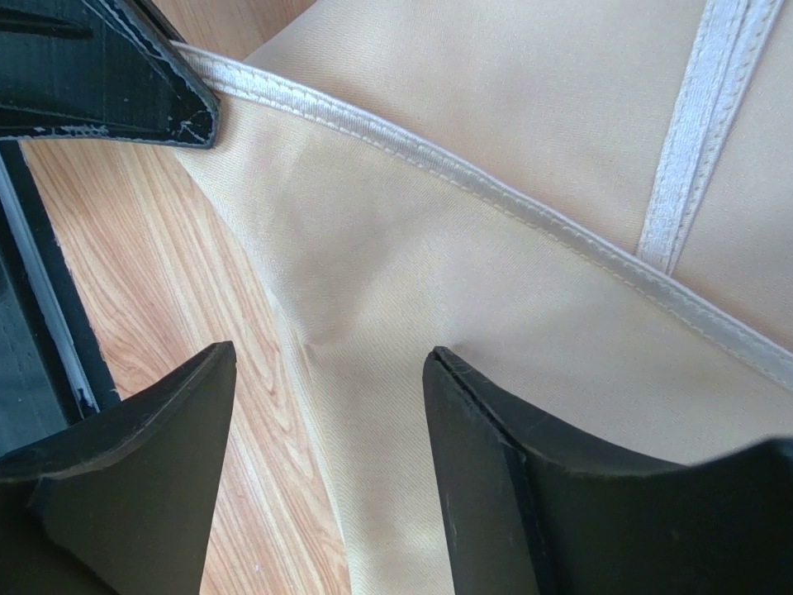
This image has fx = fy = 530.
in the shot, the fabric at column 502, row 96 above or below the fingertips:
above
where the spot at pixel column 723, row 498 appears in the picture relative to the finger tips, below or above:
below
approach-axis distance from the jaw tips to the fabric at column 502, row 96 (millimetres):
62
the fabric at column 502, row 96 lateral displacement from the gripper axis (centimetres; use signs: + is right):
5.1
